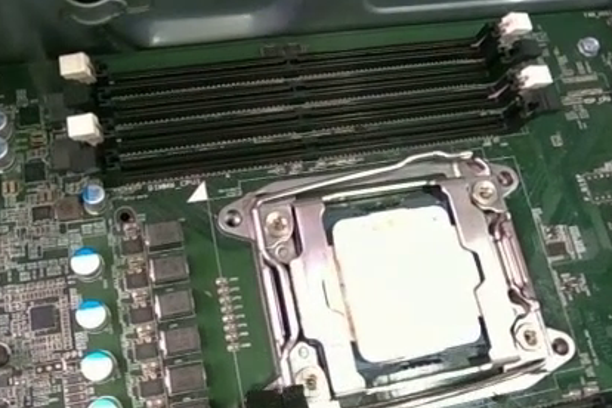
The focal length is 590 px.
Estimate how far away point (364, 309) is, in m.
0.170
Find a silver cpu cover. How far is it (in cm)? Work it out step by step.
Location: (402, 308)
Edge pixels: (358, 171), (436, 405)
Span in pixels = sqrt((436 - 358)^2 + (405 - 171)^2) = 247 px
Real span ≈ 7.3 cm
Depth = focal length * real span / span in pixels = 590 * 7.3 / 247 = 17.4 cm
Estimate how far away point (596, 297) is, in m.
0.189
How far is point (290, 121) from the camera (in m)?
0.192
